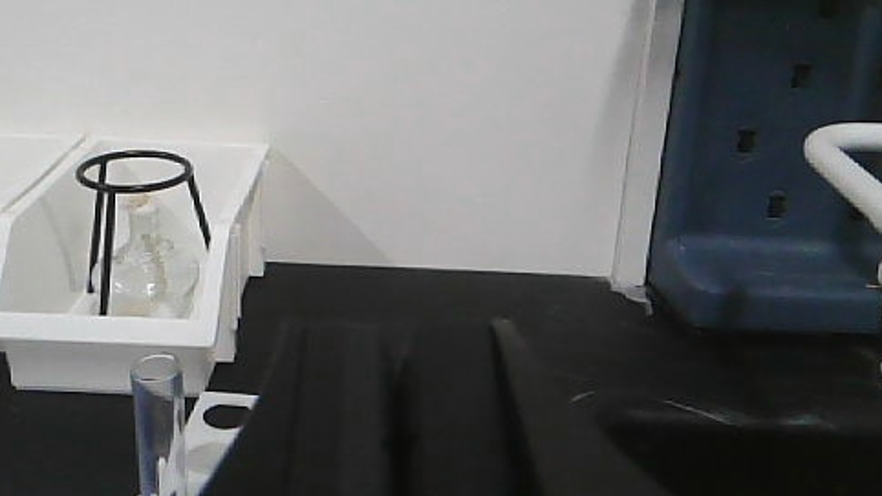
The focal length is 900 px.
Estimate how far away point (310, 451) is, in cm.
8.6
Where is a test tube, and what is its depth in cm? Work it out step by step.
Pixel: (156, 377)
Opposite edges: (138, 453), (184, 449)
Size in the image = sqrt((184 - 138)^2 + (453 - 449)^2) = 46 px
Actual size ≈ 1.7 cm
Depth = focal length * actual size / size in the image = 900 * 1.7 / 46 = 33.3 cm
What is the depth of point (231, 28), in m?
0.750
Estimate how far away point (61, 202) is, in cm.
69.0
